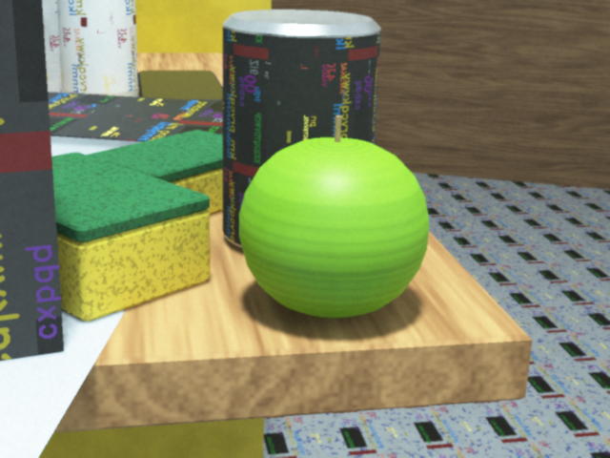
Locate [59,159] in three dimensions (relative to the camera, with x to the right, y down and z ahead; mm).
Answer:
(-119, -33, 437)

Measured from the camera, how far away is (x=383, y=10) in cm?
352.3

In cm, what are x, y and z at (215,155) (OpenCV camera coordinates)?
(-4.8, -4.0, 49.0)

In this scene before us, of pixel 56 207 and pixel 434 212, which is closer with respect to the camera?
pixel 56 207

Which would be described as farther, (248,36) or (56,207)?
(248,36)

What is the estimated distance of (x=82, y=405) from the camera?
1.092ft

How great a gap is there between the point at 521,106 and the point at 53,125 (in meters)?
3.13

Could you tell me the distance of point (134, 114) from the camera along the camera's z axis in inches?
24.66

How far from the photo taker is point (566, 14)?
3382mm

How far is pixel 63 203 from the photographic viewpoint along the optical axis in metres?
0.37

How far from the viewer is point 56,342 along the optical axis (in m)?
0.33

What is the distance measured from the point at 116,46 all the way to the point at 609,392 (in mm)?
1607

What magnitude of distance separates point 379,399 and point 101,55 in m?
0.46

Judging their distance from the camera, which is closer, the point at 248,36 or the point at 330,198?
the point at 330,198

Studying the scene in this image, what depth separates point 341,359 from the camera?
0.35 m

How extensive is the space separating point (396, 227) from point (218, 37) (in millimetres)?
766

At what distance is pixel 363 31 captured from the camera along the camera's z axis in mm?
402

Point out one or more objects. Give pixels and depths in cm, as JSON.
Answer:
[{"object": "phone", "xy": [180, 85], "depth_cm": 81.1}]
